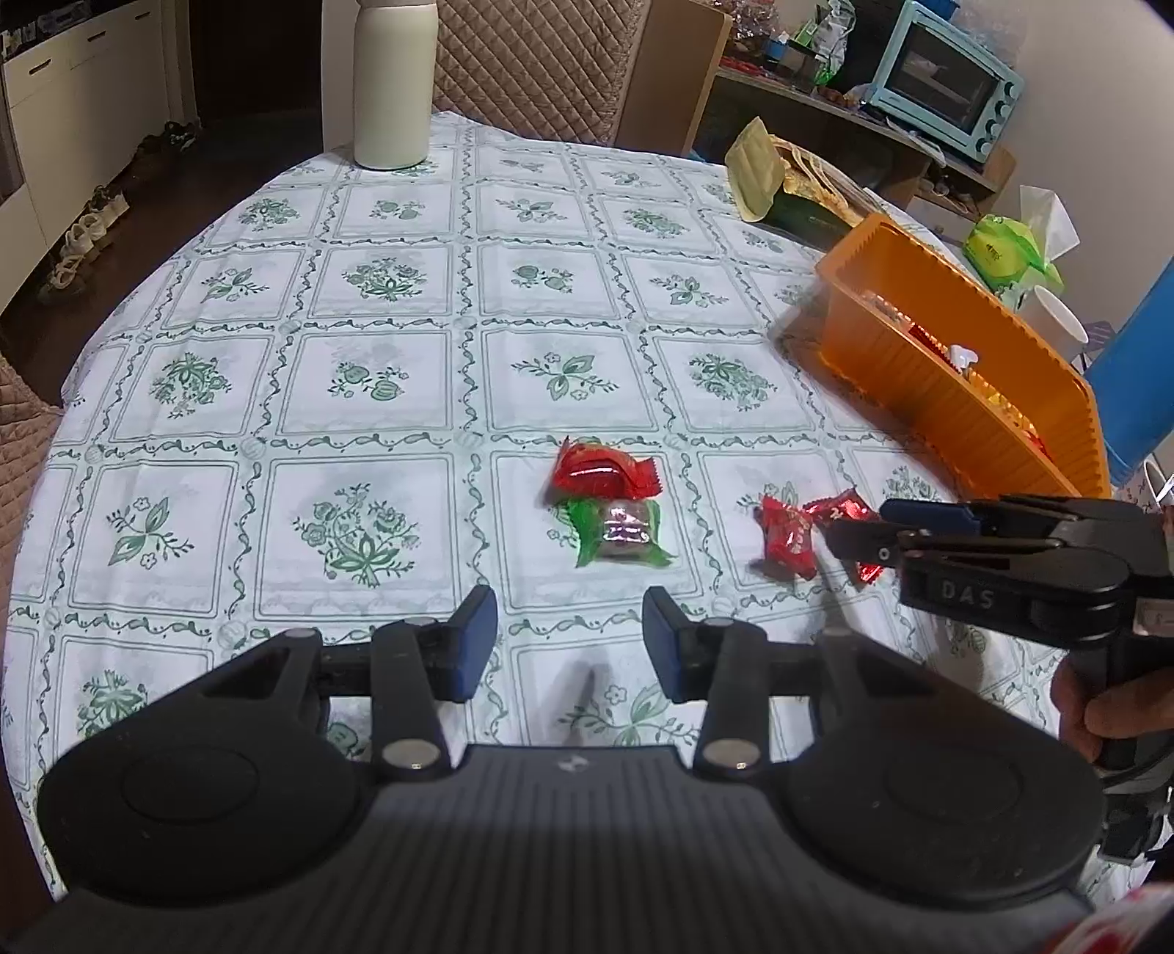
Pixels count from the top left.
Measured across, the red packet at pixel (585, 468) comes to 2.1 cm.
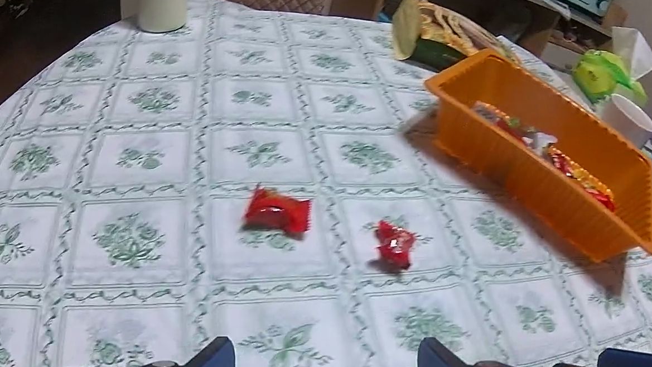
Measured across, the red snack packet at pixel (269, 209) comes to 2.4 cm.
